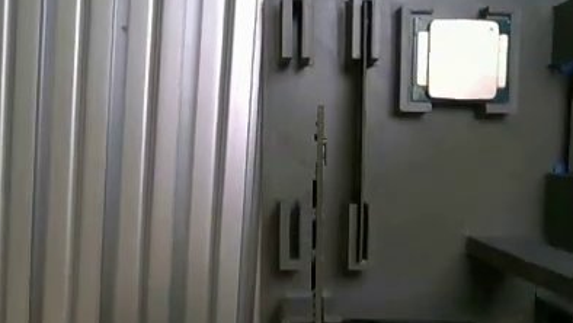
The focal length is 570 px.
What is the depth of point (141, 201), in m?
0.324
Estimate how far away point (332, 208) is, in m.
0.319
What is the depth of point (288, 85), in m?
0.316
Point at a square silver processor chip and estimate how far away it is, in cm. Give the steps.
Location: (461, 54)
Edge pixels: (416, 57), (507, 61)
Size in pixels = sqrt((507 - 416)^2 + (61 - 57)^2) = 91 px
Real size ≈ 4.9 cm
Depth = focal length * real size / size in pixels = 570 * 4.9 / 91 = 30.7 cm
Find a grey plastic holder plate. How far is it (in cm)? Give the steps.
Location: (451, 170)
Edge pixels: (261, 164), (550, 171)
Size in pixels = sqrt((550 - 261)^2 + (171 - 164)^2) = 289 px
Real size ≈ 16.4 cm
Depth = focal length * real size / size in pixels = 570 * 16.4 / 289 = 32.3 cm
